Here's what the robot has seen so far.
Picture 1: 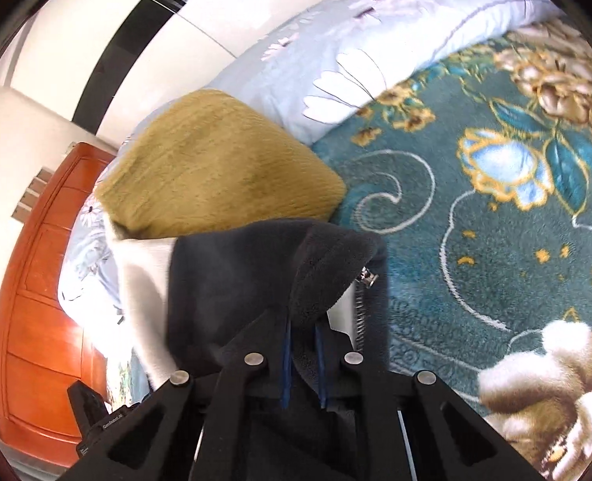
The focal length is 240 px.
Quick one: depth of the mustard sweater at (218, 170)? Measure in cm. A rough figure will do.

Roughly 20 centimetres.

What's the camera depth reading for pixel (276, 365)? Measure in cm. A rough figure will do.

Roughly 7 centimetres.

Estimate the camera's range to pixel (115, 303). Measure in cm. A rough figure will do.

Roughly 49 centimetres.

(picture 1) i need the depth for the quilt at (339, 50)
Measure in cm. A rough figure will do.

Roughly 21 centimetres.

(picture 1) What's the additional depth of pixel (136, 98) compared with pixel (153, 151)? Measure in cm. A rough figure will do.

Roughly 89 centimetres.

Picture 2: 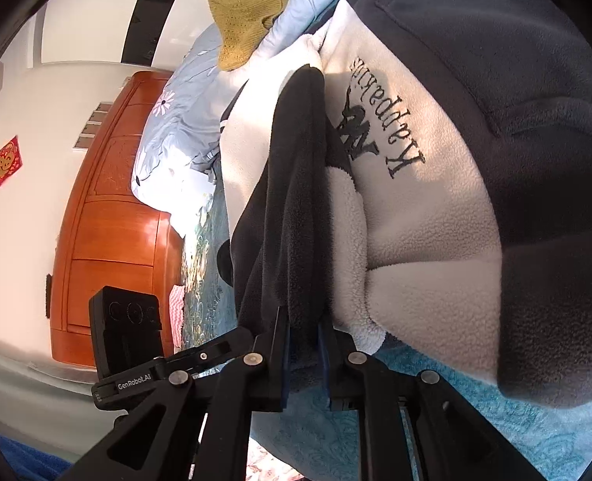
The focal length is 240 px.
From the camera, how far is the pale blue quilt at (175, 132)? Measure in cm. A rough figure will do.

Roughly 54 centimetres.

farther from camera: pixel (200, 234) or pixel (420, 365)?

Pixel (200, 234).

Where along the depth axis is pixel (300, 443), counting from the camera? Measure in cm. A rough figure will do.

Roughly 17 centimetres.

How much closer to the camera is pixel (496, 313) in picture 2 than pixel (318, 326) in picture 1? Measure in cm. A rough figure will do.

4 centimetres.

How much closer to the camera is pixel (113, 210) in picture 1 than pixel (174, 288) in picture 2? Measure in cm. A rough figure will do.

59 centimetres.

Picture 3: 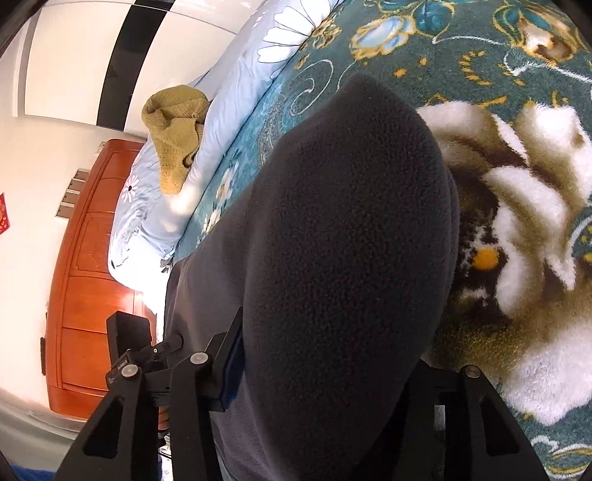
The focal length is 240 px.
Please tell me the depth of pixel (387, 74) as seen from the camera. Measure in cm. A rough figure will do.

Roughly 13 centimetres.

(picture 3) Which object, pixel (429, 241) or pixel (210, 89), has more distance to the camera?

Pixel (210, 89).

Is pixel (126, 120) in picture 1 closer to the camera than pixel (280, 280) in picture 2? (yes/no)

No.

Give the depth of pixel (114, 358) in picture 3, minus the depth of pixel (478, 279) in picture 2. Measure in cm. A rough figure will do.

14 centimetres.

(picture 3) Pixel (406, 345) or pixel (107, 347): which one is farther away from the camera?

Pixel (107, 347).

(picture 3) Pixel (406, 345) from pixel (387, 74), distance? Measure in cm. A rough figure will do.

Roughly 17 centimetres.

